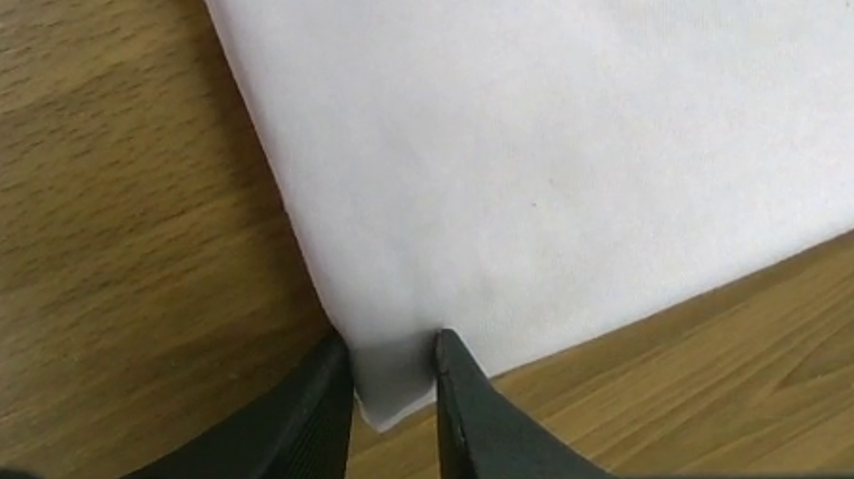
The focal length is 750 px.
To line up with the white cloth seen at (586, 50), the gripper must shift right.
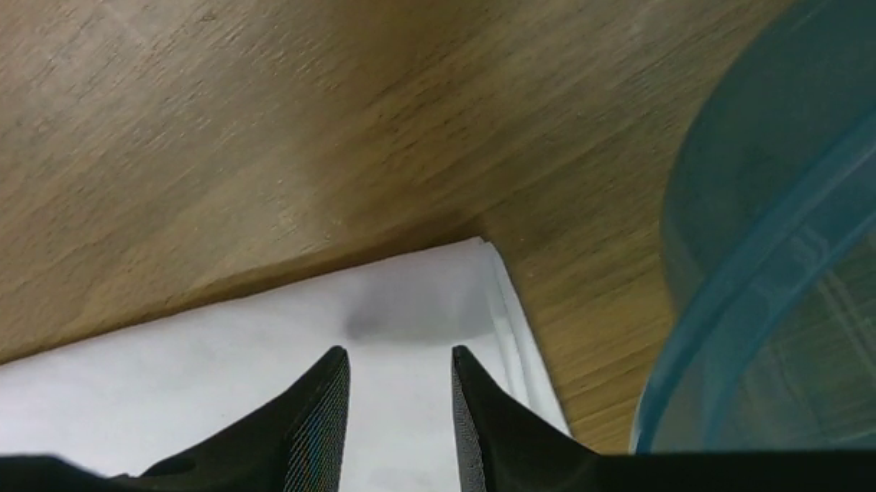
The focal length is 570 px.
To line up with the white cloth seen at (120, 400), the gripper must shift left.
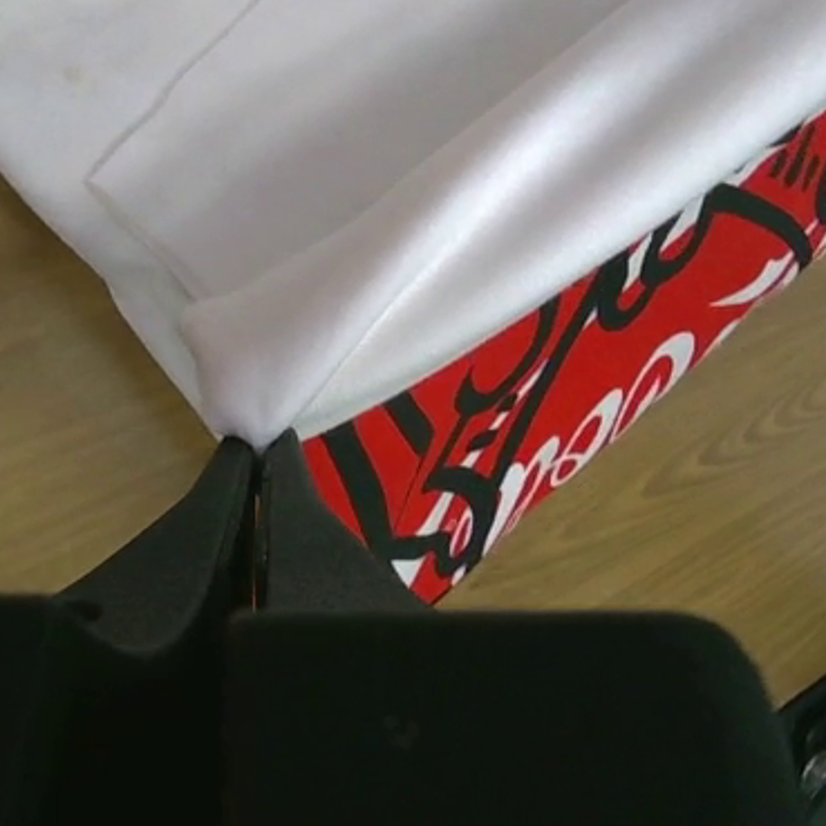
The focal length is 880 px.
To line up with the white cloth seen at (343, 63), the gripper must shift right.
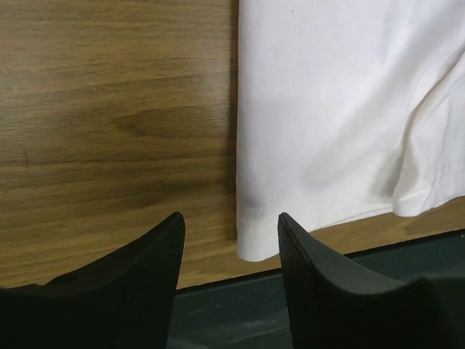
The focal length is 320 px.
To line up with the white cloth seen at (369, 80), the gripper must shift right.
